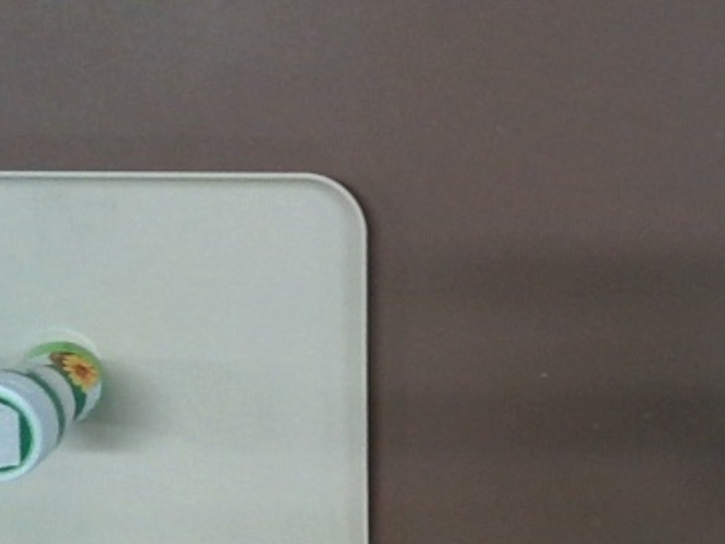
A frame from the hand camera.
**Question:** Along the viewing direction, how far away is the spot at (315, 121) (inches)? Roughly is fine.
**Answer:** 17 in, roughly.

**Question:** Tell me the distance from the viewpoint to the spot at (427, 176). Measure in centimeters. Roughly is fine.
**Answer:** Its depth is about 44 cm.

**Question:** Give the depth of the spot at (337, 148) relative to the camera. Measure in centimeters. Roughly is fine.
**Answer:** Estimated at 44 cm.

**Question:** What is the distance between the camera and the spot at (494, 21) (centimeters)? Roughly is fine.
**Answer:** It's about 42 cm away.

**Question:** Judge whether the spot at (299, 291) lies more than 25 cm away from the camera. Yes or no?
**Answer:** yes

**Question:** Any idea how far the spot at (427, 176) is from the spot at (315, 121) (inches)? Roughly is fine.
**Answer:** I get 3 in.

